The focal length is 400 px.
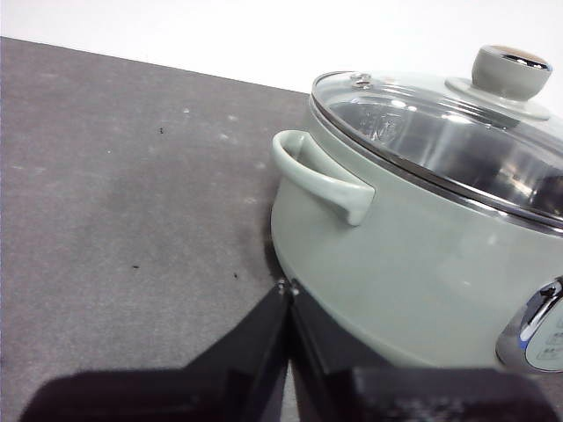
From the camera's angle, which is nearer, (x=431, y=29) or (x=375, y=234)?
(x=375, y=234)

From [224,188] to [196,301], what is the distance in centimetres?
15.9

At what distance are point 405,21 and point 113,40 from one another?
0.527 metres

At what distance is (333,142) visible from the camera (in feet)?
0.765

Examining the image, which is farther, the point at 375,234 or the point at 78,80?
the point at 78,80

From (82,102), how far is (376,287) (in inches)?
17.66

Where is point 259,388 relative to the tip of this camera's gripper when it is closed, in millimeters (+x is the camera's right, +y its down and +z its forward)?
(-6, 9, -52)

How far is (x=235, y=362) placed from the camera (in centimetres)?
8.1

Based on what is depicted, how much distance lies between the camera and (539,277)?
0.204m

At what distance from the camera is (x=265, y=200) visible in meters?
0.409

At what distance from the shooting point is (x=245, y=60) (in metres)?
0.747

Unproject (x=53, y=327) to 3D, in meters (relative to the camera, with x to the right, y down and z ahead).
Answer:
(-0.138, 0.068, 0.236)

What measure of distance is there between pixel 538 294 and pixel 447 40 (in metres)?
0.722

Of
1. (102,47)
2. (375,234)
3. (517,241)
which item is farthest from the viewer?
(102,47)

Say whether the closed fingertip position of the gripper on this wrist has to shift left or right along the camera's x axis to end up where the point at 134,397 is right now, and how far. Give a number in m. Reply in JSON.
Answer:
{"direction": "left", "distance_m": 0.020}

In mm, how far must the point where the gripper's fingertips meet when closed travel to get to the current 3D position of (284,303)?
21

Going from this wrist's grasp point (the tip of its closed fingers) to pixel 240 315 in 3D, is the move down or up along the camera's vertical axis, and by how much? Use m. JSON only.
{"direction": "down", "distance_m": 0.045}

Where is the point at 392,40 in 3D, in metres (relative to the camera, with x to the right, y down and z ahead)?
(0.202, -0.332, 0.775)

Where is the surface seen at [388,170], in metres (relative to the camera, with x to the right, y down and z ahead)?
(0.051, -0.021, 0.204)

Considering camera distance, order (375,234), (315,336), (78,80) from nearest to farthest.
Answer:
(315,336), (375,234), (78,80)

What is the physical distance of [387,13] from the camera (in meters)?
0.743

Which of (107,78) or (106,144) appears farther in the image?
(107,78)

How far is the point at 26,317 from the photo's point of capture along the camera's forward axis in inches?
9.34

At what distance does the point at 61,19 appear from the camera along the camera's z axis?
0.648 m

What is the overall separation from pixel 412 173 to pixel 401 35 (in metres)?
0.675

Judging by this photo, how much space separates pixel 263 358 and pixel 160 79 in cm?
64.1

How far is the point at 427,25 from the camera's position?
30.25 inches
